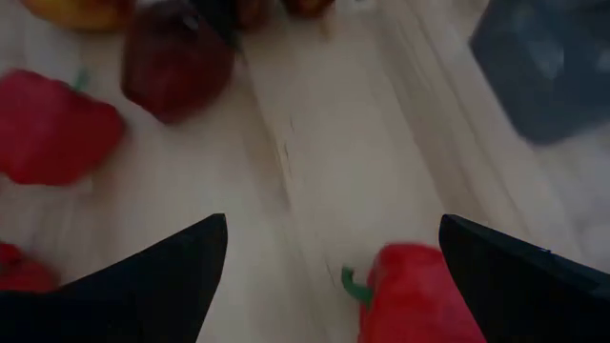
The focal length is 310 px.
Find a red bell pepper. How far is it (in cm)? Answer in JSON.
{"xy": [62, 128], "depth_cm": 19.6}
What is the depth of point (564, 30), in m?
0.183
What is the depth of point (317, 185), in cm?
23.2
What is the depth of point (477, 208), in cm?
22.8
